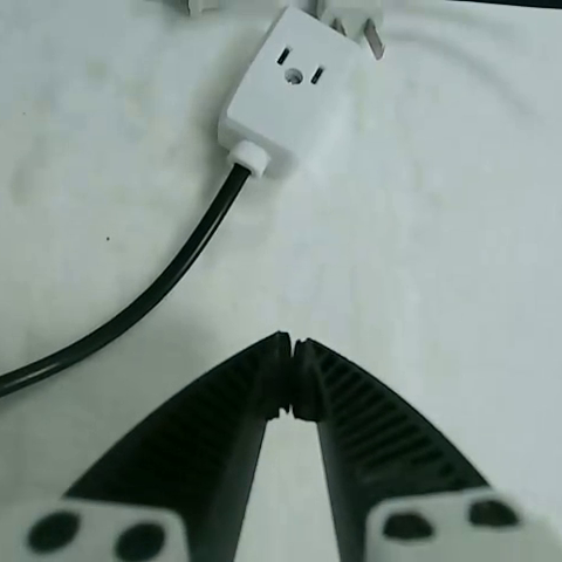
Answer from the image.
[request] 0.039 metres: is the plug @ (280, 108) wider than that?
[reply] no
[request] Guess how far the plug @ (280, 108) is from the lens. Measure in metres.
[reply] Maybe 0.157 metres.
